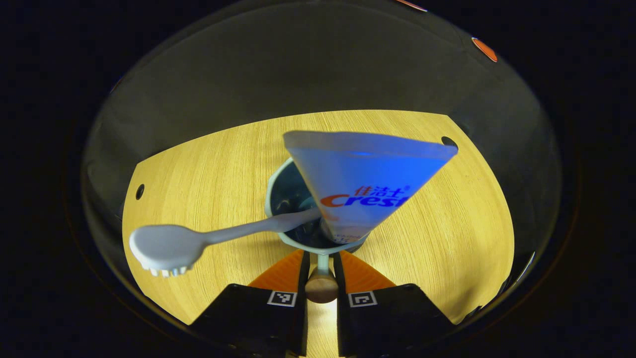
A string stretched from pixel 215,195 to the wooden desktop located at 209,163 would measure ten centimetres.
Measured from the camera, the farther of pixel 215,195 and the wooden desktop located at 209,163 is the wooden desktop located at 209,163.
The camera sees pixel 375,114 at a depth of thirty-six centimetres.
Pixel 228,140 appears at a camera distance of thirty-two centimetres.
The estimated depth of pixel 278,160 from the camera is twenty-nine centimetres.
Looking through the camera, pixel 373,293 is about six centimetres away.
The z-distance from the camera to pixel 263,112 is thirty-one centimetres.
